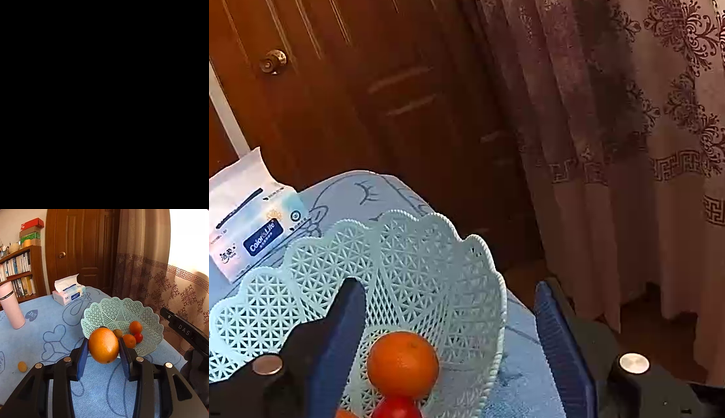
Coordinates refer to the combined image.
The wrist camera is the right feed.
Prompt: So how far away from us is the basket at pixel (424, 256) in this picture? A rough figure will do. Reply in plain English.
Response: I'd say 0.26 m.

Prompt: how far away is the spot at pixel (582, 209) from the camera in this shot
A rough figure will do. Reply in plain English.
Response: That's 0.84 m.

Prompt: From the camera, how far is the orange at pixel (403, 364)? A rough figure will do. Reply in plain English.
Response: Somewhere near 0.19 m.

